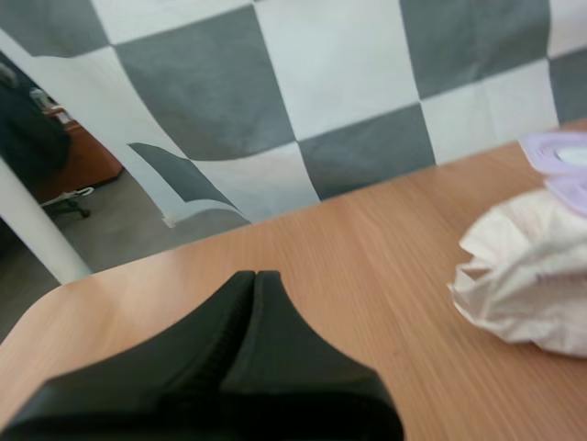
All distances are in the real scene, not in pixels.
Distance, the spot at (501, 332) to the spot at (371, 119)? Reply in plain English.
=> roughly 0.291 m
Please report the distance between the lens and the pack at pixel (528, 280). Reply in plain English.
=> Its depth is about 0.185 m.
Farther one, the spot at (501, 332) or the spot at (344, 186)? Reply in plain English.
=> The spot at (344, 186).
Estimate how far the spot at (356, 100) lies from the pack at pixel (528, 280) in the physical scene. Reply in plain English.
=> The distance is about 0.297 m.
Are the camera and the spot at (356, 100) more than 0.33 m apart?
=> yes
